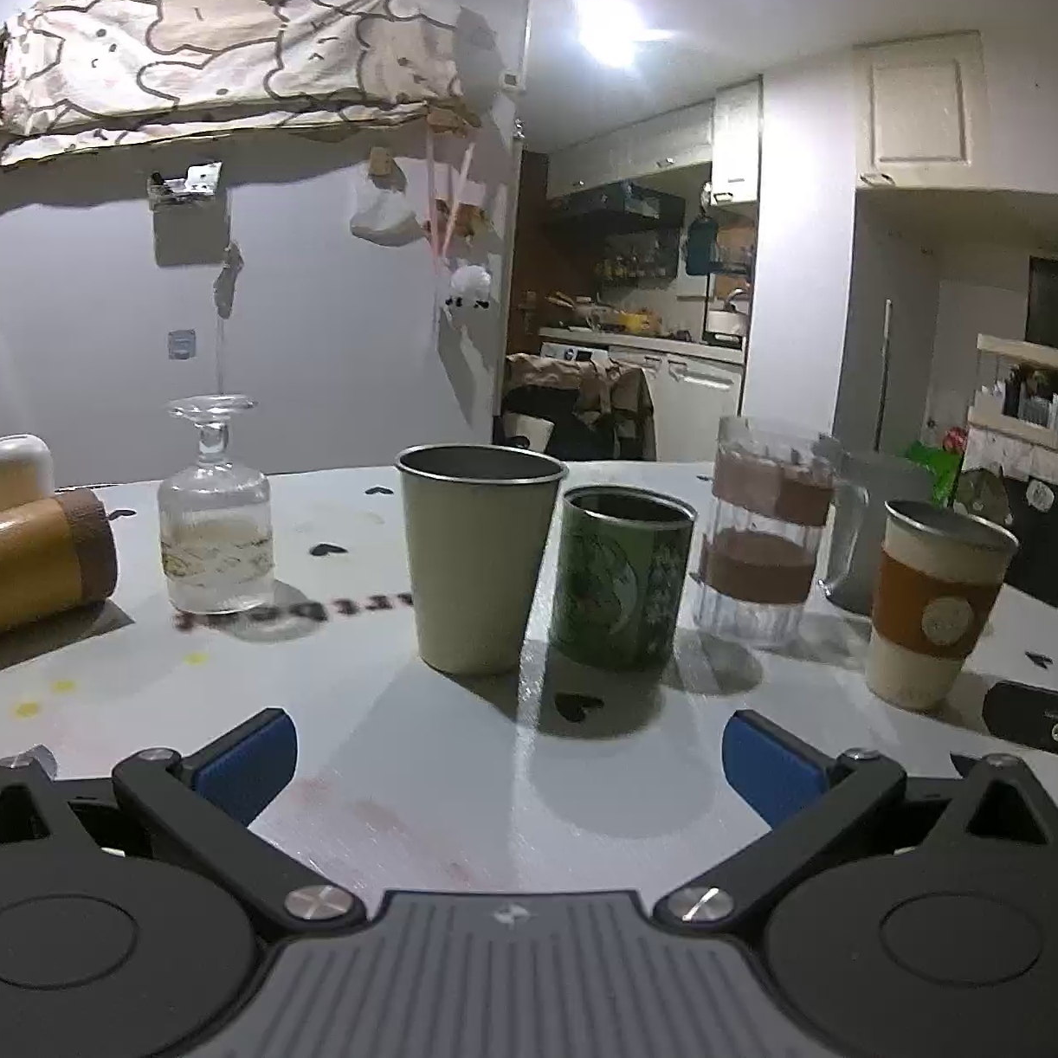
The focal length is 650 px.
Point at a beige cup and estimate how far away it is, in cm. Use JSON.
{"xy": [479, 505], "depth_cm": 27.5}
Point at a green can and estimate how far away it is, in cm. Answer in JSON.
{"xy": [623, 539], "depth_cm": 30.9}
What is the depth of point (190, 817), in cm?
7.4
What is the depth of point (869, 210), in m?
1.475
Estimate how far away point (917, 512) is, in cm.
31.6
